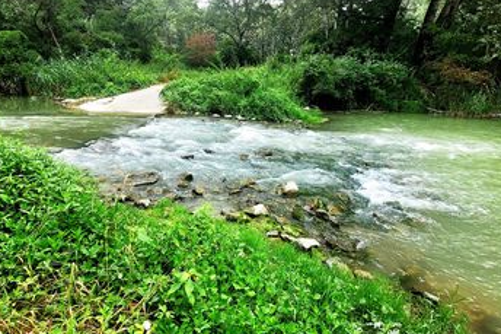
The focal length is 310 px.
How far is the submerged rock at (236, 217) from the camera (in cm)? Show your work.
Edge pixels: (224, 216), (249, 217)
Physical span ~ 28.3 cm
Span in pixels = sqrt((249 - 224)**2 + (217 - 216)**2) = 25 px
Depth = focal length * physical span / span in pixels = 310 * 28.3 / 25 = 350.9 cm
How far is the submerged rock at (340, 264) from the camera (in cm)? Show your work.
Edge pixels: (325, 260), (351, 271)
Physical span ~ 25.7 cm
Span in pixels = sqrt((351 - 325)**2 + (271 - 260)**2) = 28 px
Depth = focal length * physical span / span in pixels = 310 * 25.7 / 28 = 284.5 cm
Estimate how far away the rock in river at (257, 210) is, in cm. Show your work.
Edge pixels: (244, 212), (267, 209)
Physical span ~ 28.5 cm
Span in pixels = sqrt((267 - 244)**2 + (212 - 209)**2) = 23 px
Depth = focal length * physical span / span in pixels = 310 * 28.5 / 23 = 384.1 cm
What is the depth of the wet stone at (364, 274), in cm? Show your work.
Edge pixels: (353, 270), (373, 277)
Physical span ~ 19.5 cm
Span in pixels = sqrt((373 - 353)**2 + (277 - 270)**2) = 21 px
Depth = focal length * physical span / span in pixels = 310 * 19.5 / 21 = 287.9 cm
